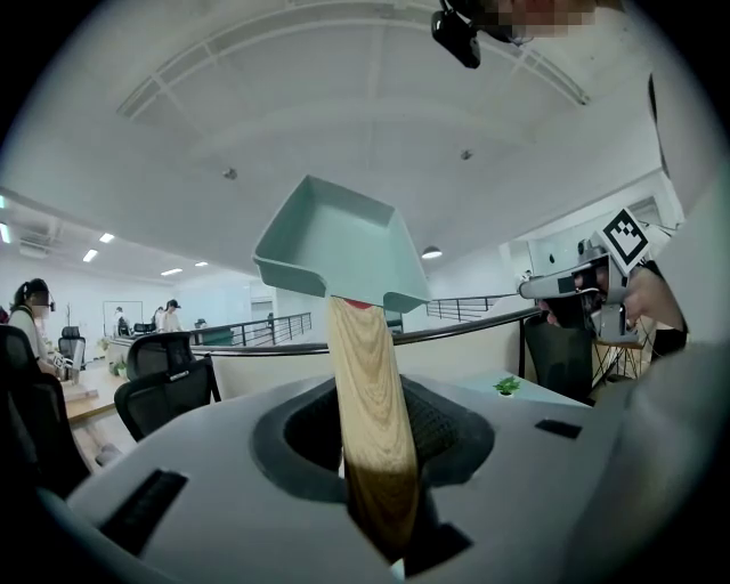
Question: The spot at (222, 330) nearer to the lens than the pan near (337, 245)? Return a boolean.
Answer: False

Question: depth from camera for the spot at (436, 163)
In metres, please. Digits only.
Answer: 2.64

Question: Which is nearer to us in this shot, the spot at (379, 267) or the spot at (477, 246)?
Answer: spot at (379, 267)

